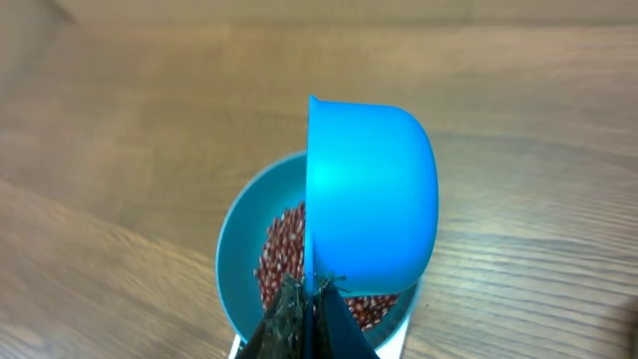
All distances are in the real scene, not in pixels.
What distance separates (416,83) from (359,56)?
0.091 m

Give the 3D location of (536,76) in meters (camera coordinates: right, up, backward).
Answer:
(0.244, 0.112, -0.354)

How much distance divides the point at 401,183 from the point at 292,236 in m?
0.211

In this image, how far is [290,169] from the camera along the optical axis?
0.955 feet

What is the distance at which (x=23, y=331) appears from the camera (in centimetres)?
42.8

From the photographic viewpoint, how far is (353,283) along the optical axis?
117 mm

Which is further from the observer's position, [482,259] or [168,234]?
[168,234]

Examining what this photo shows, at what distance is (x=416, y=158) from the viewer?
0.113 meters

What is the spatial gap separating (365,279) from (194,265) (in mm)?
327

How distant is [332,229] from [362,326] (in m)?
0.190

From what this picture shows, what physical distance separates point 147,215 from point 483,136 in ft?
1.422

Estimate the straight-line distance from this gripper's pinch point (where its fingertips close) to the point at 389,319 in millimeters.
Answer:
184

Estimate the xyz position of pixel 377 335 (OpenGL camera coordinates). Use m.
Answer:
(0.046, -0.118, -0.240)

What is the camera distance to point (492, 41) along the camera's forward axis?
0.386m

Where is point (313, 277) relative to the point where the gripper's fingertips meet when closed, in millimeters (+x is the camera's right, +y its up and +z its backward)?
(-1, 6, 0)

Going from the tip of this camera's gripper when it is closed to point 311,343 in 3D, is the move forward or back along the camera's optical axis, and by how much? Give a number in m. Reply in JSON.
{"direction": "back", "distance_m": 0.021}

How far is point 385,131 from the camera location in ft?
0.381

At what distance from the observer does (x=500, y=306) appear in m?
0.283

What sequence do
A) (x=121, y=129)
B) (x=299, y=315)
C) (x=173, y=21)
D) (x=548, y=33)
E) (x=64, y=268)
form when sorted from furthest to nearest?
(x=173, y=21) → (x=121, y=129) → (x=64, y=268) → (x=548, y=33) → (x=299, y=315)

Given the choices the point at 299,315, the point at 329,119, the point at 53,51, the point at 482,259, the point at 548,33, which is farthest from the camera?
the point at 53,51

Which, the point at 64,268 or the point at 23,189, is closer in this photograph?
the point at 64,268

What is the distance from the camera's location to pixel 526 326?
27.2 centimetres

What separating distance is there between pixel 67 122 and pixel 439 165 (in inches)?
25.00

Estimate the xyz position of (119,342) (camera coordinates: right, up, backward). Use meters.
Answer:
(-0.234, -0.196, -0.380)

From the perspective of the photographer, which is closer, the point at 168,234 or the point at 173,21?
the point at 168,234

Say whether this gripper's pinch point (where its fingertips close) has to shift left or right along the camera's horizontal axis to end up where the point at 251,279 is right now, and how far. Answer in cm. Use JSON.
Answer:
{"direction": "left", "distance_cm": 5.8}

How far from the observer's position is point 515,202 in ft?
1.022
